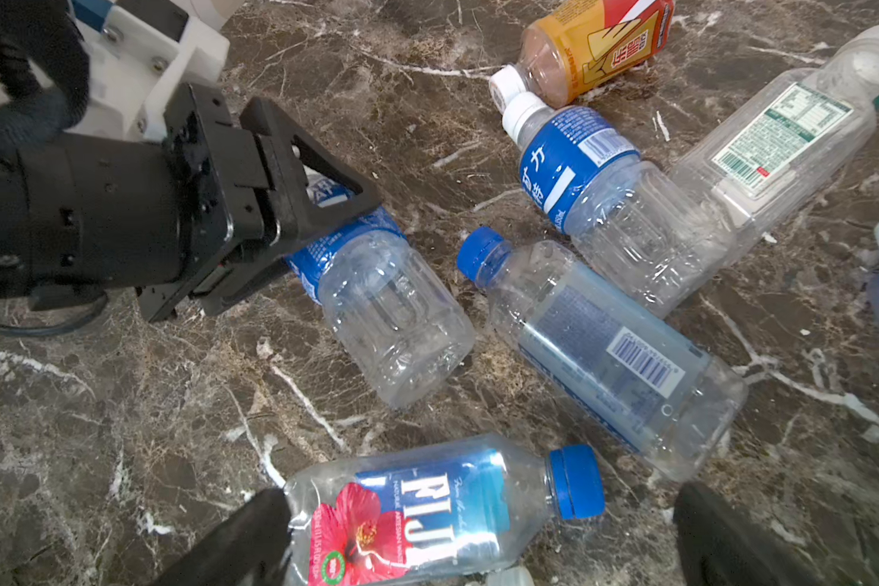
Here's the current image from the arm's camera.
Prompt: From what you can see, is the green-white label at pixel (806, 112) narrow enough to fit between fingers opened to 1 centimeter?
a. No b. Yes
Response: a. No

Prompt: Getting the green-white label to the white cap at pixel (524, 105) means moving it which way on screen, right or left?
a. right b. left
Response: b. left

